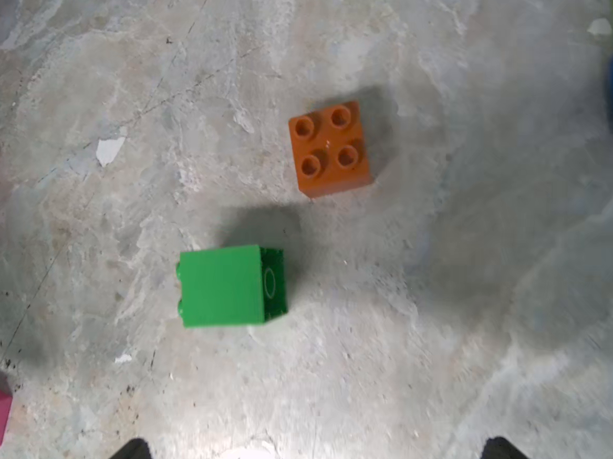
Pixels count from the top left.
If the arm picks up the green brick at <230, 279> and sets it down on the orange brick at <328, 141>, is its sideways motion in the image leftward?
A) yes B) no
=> B
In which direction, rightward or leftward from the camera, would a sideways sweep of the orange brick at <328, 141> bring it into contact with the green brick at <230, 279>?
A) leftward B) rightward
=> A
